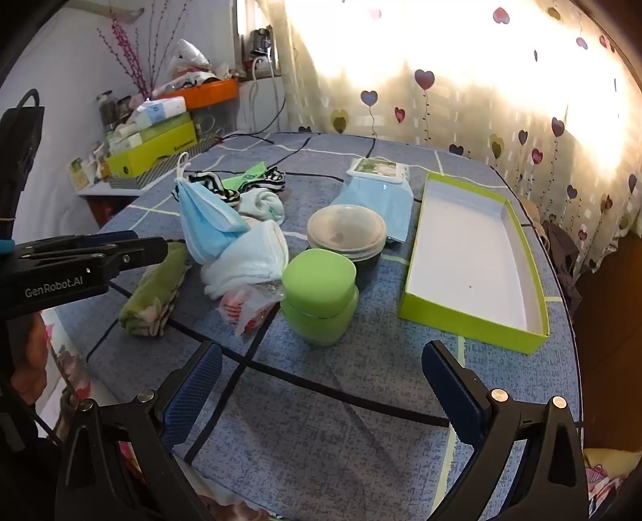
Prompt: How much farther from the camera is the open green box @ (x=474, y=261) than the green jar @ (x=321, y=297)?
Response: 10.1 centimeters

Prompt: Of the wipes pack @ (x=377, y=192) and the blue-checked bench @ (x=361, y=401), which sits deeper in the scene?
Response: the wipes pack

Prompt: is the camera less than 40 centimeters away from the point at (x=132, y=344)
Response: yep

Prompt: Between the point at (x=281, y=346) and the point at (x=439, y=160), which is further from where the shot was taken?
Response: the point at (x=439, y=160)

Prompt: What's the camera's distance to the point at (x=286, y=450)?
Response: 13.4 centimeters

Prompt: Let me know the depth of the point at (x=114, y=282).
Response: 24.6 centimeters

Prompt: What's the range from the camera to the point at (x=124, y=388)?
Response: 15.0 centimeters

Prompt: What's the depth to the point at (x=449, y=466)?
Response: 11.5 centimeters

